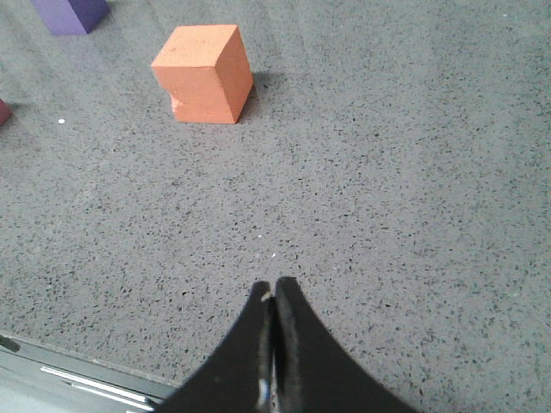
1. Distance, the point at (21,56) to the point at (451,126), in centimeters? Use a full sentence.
The 3D distance between the point at (21,56) and the point at (451,126) comes to 52.0cm.
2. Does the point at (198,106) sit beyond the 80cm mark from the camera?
no
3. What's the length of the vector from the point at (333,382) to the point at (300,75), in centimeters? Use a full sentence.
distance from the point at (333,382) to the point at (300,75) is roughly 37.4cm
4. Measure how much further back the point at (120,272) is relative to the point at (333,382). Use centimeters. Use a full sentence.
The depth of the point at (120,272) exceeds that of the point at (333,382) by 23.9cm.
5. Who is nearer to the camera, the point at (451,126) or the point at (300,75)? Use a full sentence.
Of the point at (451,126) and the point at (300,75), the shallower in depth is the point at (451,126).
